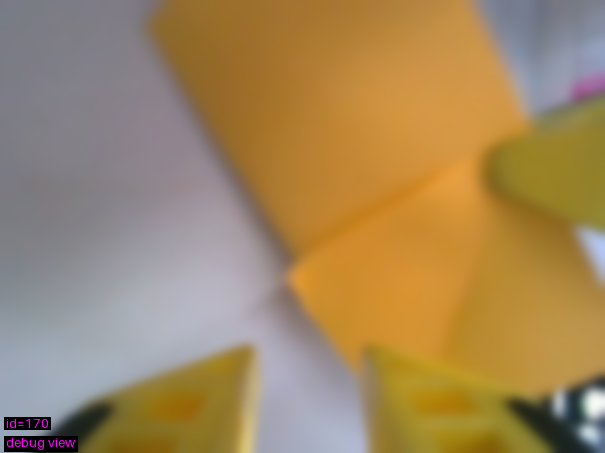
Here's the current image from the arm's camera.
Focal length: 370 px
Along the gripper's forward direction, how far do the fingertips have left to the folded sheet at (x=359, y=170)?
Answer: Approx. 6.1 cm.
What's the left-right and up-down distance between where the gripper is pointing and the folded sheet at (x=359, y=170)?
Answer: Translate 1.9 cm right and 3.2 cm up.
